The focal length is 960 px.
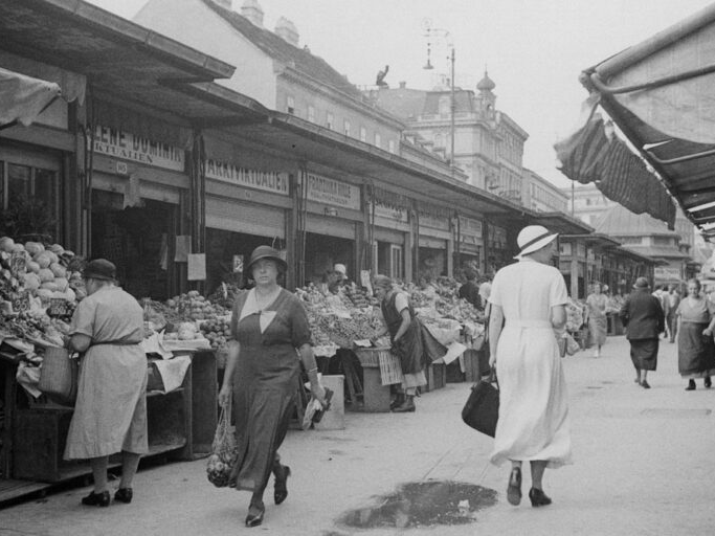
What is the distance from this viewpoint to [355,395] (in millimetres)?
13016

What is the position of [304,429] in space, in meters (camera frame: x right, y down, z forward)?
(-0.61, 1.84, 10.87)

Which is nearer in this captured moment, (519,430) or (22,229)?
(519,430)

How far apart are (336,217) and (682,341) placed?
20.2 feet

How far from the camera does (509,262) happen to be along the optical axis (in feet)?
99.0

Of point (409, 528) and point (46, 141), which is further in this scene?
point (46, 141)

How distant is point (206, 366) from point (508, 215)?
19.8 m

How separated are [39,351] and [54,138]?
127 inches

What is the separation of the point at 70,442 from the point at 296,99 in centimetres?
3778

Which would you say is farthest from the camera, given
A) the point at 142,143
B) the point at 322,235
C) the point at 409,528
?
the point at 322,235

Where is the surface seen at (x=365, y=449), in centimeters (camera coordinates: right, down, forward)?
(8, 181, 955)

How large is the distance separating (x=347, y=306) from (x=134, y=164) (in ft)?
16.2

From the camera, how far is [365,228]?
18253 millimetres

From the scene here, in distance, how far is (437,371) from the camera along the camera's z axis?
16.1m

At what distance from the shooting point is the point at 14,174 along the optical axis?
9442 mm

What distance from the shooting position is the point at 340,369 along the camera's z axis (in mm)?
13131

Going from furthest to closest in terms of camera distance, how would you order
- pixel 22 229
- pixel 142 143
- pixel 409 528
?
1. pixel 142 143
2. pixel 22 229
3. pixel 409 528

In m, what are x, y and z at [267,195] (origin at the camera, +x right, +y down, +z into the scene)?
(-1.36, -1.10, 14.41)

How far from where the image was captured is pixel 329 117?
47.4 meters

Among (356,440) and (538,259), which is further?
(356,440)

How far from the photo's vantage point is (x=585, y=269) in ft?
132

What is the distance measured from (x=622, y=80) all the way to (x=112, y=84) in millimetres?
6894

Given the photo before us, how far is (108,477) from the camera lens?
8060 mm
